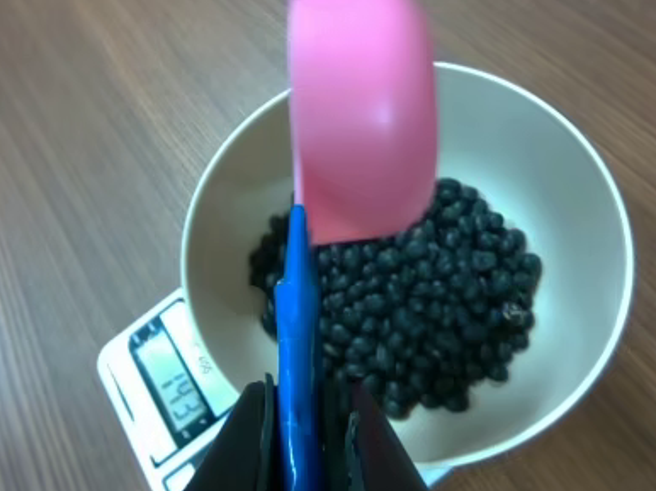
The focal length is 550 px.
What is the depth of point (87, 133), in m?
0.397
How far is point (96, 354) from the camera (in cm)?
31.6
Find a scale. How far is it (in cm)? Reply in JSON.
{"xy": [172, 395], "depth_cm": 28.0}
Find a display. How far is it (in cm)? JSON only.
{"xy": [157, 355], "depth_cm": 29.0}
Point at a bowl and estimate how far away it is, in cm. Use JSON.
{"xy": [515, 152], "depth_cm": 23.9}
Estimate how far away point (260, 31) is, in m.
0.416
